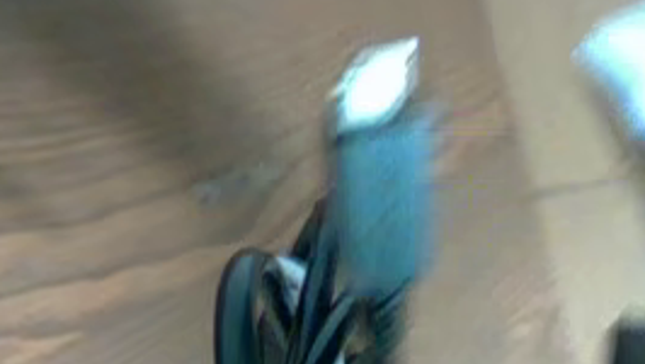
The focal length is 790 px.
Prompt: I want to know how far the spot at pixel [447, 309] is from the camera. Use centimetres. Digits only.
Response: 64.7

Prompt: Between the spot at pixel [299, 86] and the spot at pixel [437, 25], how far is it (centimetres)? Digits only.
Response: 27.3

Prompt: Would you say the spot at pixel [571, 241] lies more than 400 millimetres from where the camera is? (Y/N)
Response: Y

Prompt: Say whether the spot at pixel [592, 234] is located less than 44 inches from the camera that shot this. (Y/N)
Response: Y

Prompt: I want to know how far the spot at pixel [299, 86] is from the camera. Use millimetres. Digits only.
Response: 528

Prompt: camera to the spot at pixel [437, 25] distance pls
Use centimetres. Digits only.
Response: 75.9

